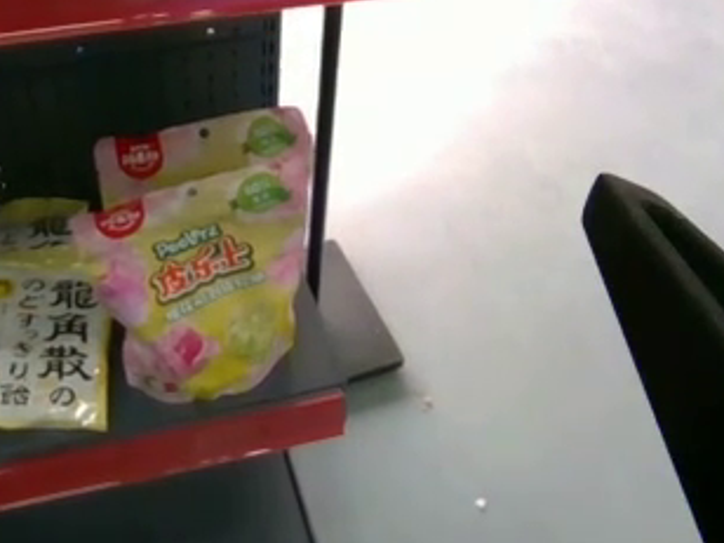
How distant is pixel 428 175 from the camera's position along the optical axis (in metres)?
1.74

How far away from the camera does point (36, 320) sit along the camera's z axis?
648 millimetres

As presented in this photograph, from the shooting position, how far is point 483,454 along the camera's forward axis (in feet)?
4.40

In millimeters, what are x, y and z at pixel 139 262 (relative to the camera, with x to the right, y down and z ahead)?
(-161, -6, 543)

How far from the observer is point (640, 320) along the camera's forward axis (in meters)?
0.12

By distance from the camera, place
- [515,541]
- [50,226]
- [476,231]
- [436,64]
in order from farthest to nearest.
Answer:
[436,64], [476,231], [515,541], [50,226]

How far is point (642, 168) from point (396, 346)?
0.82m

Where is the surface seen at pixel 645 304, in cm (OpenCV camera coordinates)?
(3.9, 0.4, 11.7)

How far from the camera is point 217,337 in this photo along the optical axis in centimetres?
60.8

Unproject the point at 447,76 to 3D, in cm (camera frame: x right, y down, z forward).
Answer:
(20.9, -48.8, 196.6)

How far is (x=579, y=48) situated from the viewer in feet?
6.90

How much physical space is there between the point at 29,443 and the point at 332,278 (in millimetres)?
877

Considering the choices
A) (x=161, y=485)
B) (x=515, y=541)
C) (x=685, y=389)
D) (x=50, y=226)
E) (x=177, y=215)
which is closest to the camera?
(x=685, y=389)

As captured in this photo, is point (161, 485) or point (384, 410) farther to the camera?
point (384, 410)

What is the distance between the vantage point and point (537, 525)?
1284 mm

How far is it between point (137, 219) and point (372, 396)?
89.9cm

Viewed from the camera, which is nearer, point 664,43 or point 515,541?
point 515,541

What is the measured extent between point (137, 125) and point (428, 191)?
1023mm

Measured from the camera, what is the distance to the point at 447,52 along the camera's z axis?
6.660 ft

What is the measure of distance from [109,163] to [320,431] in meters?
0.30

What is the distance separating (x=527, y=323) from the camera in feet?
4.99

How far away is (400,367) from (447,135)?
0.65m

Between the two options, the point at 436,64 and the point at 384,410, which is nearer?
the point at 384,410
